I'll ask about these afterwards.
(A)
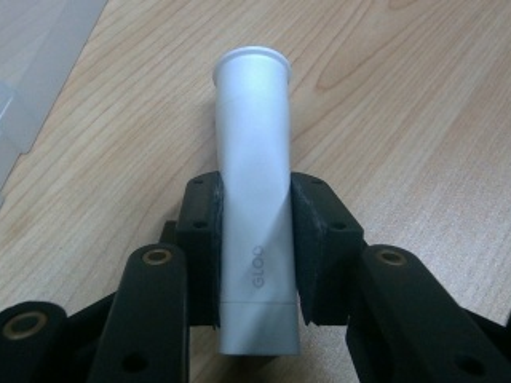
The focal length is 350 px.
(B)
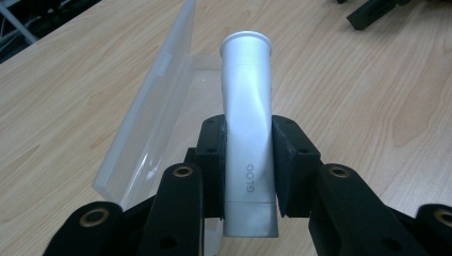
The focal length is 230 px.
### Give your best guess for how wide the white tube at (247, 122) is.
Approximately 1.8 centimetres.

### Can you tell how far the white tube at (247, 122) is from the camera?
Approximately 9.6 centimetres.

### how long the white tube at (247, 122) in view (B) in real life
Approximately 9.2 centimetres.

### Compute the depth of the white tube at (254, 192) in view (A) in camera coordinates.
Approximately 8.9 centimetres.

